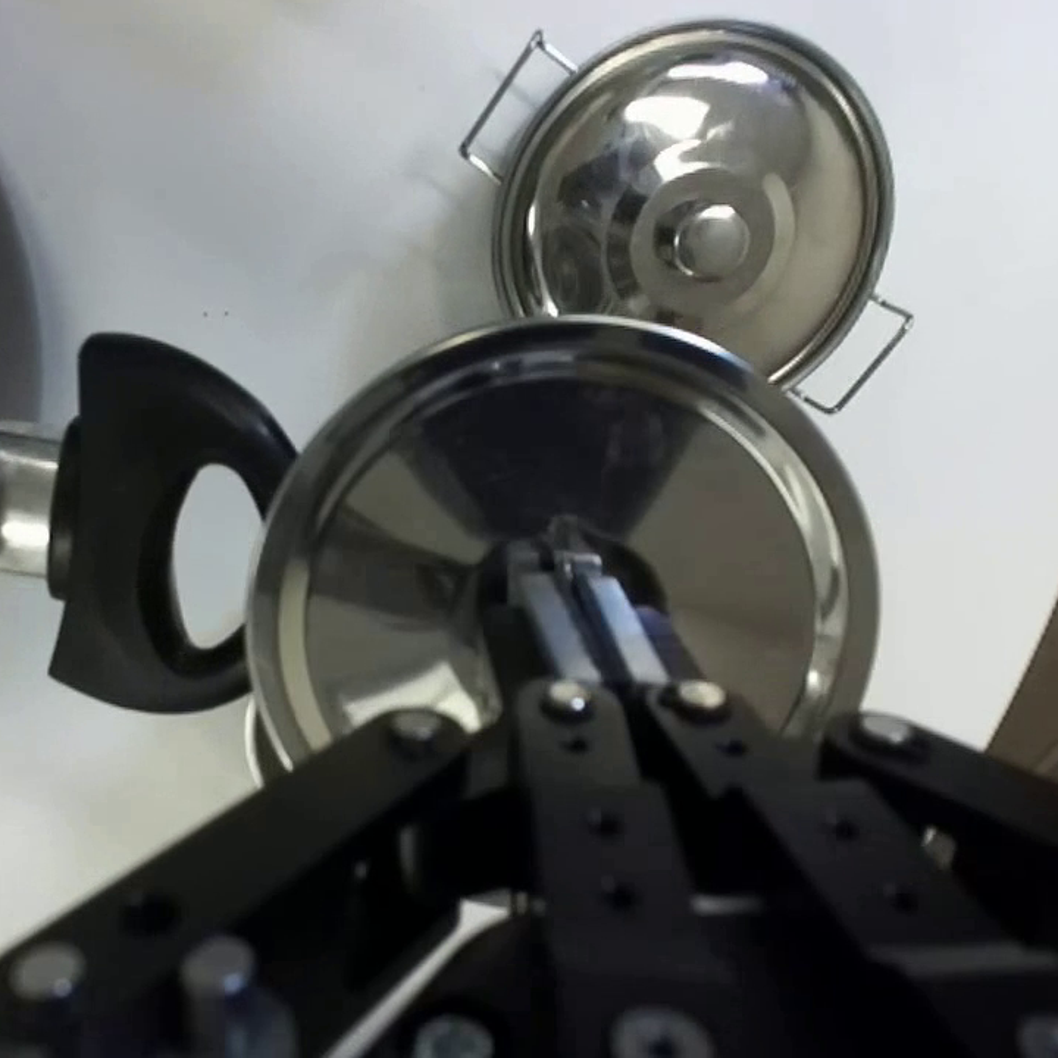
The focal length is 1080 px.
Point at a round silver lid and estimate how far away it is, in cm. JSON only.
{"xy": [695, 188], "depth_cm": 26.3}
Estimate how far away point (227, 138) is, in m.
0.294
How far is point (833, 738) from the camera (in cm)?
12.3
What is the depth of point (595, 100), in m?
0.262
